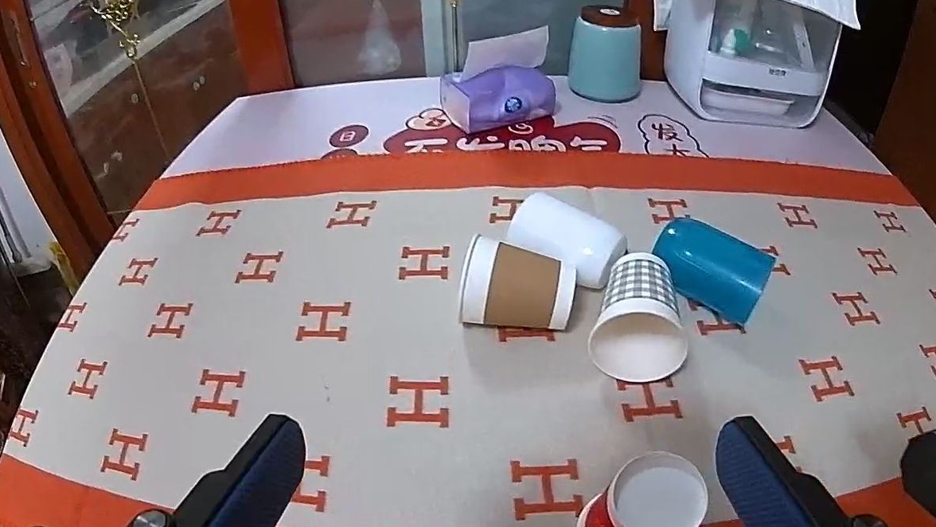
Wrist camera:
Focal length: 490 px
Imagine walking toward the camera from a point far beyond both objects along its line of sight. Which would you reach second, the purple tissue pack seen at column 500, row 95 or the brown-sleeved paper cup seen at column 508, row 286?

the brown-sleeved paper cup

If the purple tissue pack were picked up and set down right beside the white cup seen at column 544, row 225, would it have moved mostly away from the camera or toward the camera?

toward the camera

